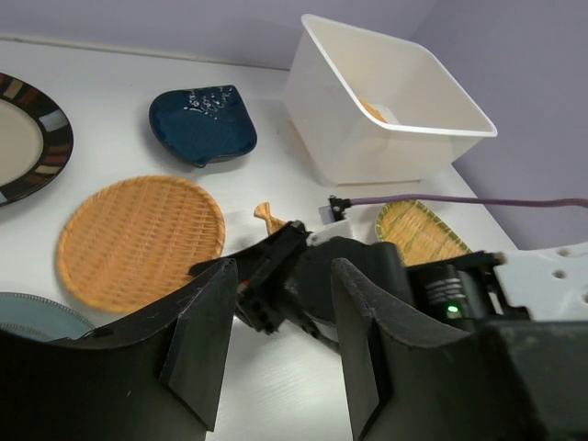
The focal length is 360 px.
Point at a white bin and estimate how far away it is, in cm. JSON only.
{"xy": [345, 63], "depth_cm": 69.0}
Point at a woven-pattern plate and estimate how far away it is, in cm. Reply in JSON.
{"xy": [130, 247], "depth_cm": 40.0}
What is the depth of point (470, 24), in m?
0.795
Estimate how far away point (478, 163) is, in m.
0.833
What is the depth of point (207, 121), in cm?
56.3
